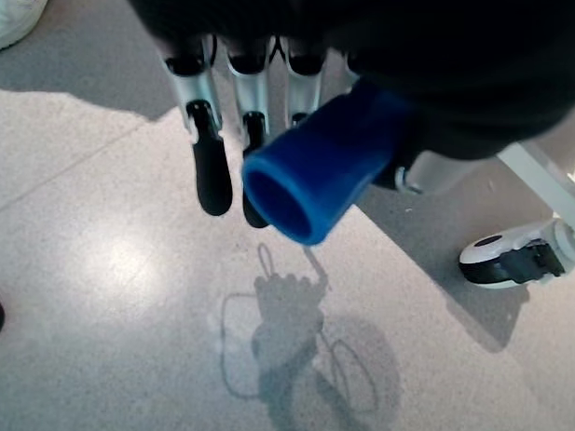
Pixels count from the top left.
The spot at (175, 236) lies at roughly 38.7 cm from the camera.
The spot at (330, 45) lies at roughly 7.1 cm from the camera.
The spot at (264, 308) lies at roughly 37.3 cm from the camera.
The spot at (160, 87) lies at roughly 47.7 cm from the camera.
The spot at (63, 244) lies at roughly 35.5 cm from the camera.
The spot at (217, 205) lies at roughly 12.6 cm from the camera.
